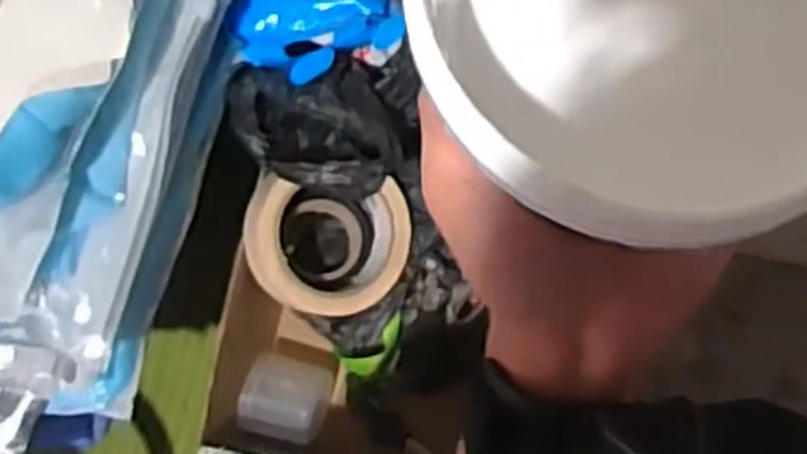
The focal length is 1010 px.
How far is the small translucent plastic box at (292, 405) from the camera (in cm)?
67.5
